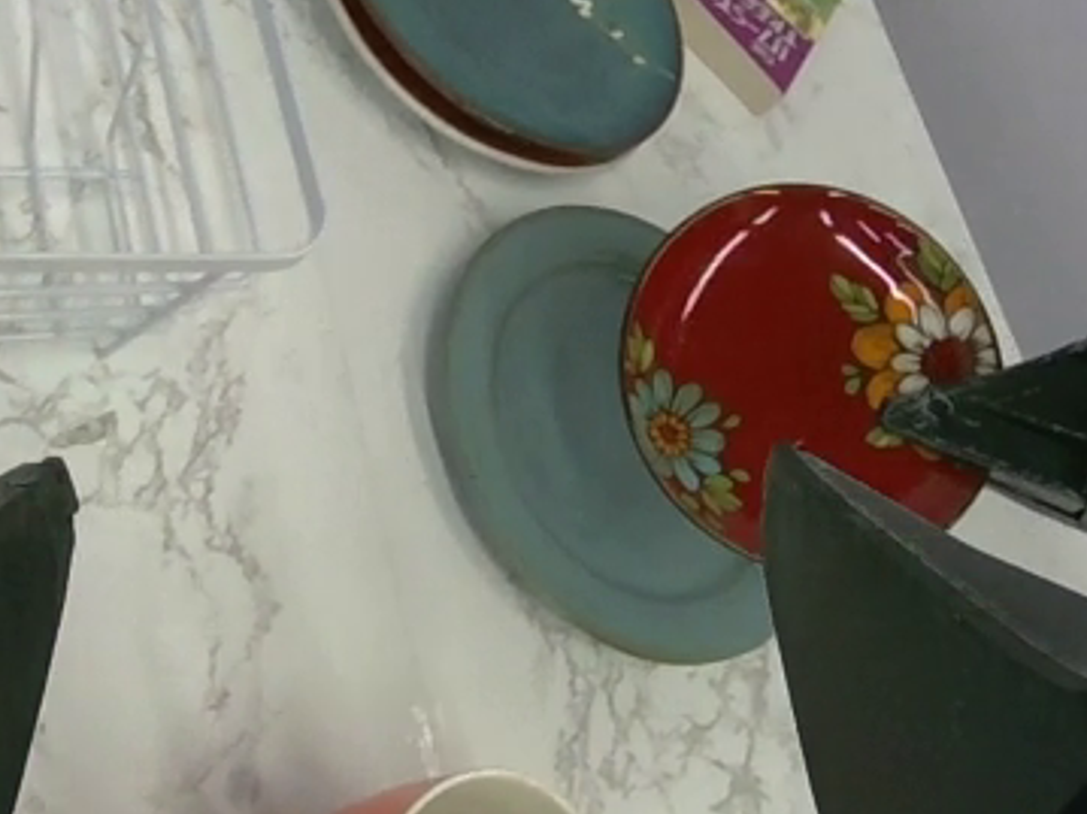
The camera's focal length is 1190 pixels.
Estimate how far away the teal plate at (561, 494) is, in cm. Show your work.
Physical size: about 19.9 cm
Opposite edges: (515, 222), (643, 654)
Size in the image = sqrt((643 - 515)^2 + (654 - 222)^2) = 451 px
Distance from the camera = focal length * physical size / size in the image = 1190 * 19.9 / 451 = 52.5 cm
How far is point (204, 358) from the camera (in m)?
0.46
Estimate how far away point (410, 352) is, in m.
0.51
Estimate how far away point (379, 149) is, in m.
0.55
